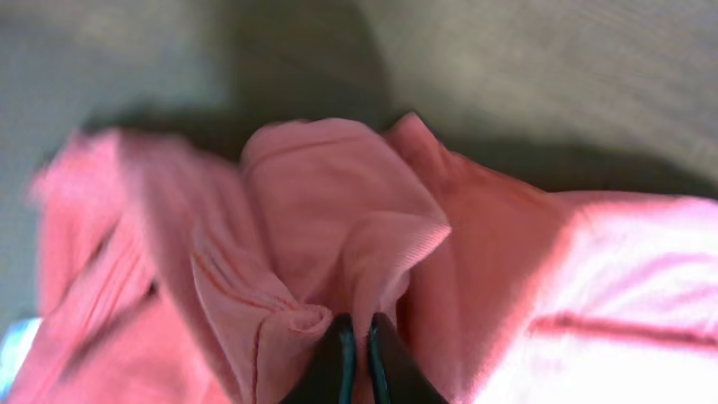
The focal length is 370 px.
- How far away from the viewer does the point at (57, 18) sit?
Options: 87 millimeters | 151 millimeters
- 151 millimeters
- depth check: the point at (672, 189) beyond the point at (576, 138)?
Options: Yes | No
- Yes
- Find the depth of the point at (291, 121).
Options: 100 millimeters | 350 millimeters | 187 millimeters
- 187 millimeters
- I'd like the distance from the camera to the point at (73, 262).
Options: 169 millimeters | 83 millimeters | 58 millimeters | 118 millimeters
- 169 millimeters
- The point at (389, 102) is less than 100 millimeters from camera, true?
Options: Yes | No
- No
- Need depth of the point at (116, 287) from the camera.
Options: 172 millimeters | 111 millimeters | 72 millimeters
- 172 millimeters
